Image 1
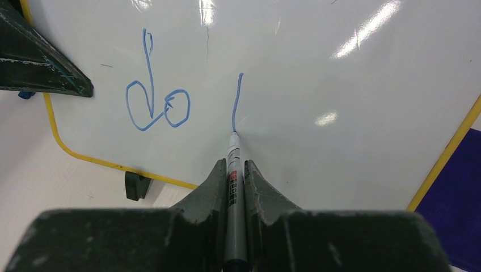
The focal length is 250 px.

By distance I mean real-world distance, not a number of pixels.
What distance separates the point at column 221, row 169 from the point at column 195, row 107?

10.5 centimeters

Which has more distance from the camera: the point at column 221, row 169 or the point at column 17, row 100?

the point at column 17, row 100

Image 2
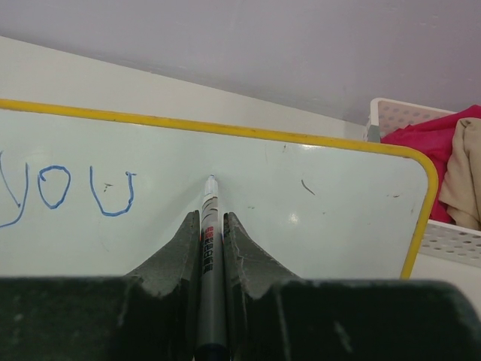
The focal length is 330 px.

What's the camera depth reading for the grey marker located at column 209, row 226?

13.3 centimeters

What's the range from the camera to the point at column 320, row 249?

22.7 centimeters

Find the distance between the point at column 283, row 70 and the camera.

56.2 centimeters

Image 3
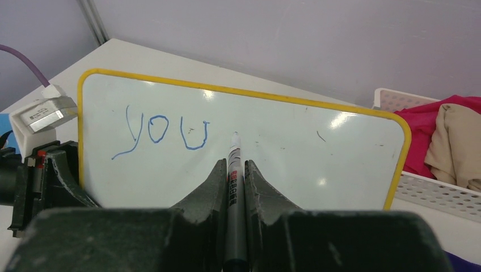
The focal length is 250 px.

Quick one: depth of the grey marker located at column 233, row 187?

11.6 centimeters

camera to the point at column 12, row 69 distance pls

60.1 centimeters

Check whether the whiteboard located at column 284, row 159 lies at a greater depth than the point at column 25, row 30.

no

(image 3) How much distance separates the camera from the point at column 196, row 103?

26.0 centimeters

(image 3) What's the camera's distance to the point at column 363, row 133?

23.9 centimeters

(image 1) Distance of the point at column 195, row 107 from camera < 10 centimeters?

no

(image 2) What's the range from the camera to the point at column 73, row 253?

22.7 centimeters

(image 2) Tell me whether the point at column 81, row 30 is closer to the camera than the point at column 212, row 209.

no

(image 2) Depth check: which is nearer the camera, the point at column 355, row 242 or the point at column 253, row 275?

the point at column 253, row 275

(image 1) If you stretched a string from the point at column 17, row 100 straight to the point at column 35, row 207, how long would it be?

15.8 centimeters

